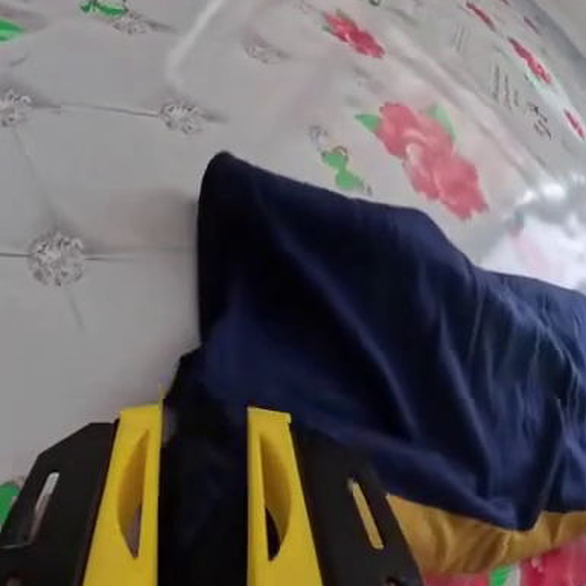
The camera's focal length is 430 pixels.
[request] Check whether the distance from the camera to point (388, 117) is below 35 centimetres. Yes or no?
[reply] no
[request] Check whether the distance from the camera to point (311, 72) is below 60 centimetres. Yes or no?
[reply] yes
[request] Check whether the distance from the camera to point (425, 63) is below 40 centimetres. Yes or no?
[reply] no
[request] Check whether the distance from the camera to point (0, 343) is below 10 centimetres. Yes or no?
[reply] no
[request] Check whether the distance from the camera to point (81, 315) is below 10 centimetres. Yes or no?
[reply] no
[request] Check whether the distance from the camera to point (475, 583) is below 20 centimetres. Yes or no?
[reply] no
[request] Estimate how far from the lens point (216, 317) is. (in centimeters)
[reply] 25.5 centimetres
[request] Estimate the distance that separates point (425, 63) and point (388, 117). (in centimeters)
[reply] 22.6 centimetres
